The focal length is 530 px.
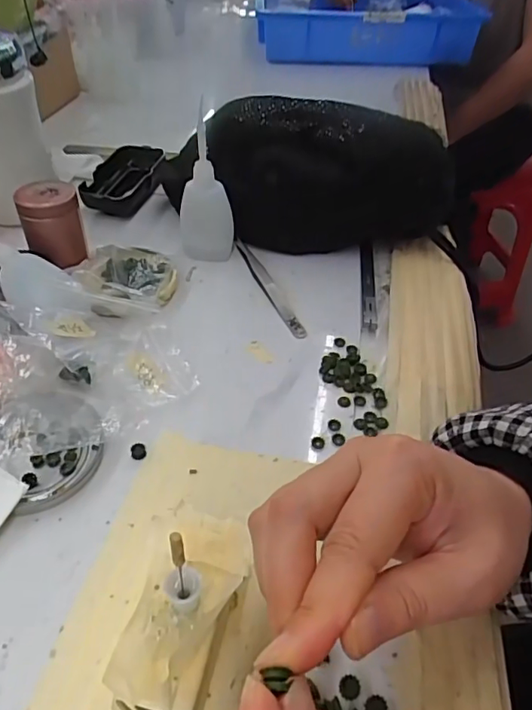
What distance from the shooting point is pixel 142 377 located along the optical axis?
1.152ft

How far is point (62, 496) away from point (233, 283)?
0.704 feet

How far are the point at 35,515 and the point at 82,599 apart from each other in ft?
0.179

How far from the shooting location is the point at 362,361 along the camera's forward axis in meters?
0.374

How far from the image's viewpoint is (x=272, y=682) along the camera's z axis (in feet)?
0.479

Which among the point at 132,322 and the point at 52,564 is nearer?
the point at 52,564

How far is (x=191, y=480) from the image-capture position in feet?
0.981

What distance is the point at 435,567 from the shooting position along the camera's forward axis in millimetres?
179

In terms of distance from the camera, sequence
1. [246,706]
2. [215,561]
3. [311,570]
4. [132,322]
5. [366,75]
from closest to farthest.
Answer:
1. [246,706]
2. [311,570]
3. [215,561]
4. [132,322]
5. [366,75]

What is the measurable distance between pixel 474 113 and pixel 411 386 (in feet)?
2.957

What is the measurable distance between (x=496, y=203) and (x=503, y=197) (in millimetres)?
24

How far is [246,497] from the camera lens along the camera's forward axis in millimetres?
297

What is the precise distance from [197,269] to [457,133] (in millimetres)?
842

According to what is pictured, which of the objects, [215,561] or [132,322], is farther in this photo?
[132,322]

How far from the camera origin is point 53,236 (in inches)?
16.17

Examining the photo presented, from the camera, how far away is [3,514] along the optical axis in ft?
0.883

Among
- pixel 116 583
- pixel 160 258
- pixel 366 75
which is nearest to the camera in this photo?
pixel 116 583

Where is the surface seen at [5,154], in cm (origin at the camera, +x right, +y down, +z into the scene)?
(-21.9, -16.9, 44.7)

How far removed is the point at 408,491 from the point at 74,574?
0.173m

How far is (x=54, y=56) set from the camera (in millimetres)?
680

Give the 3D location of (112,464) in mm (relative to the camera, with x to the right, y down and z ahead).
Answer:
(-87, 62, 302)

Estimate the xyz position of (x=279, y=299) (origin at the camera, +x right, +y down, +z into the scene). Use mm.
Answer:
(10, -44, 419)
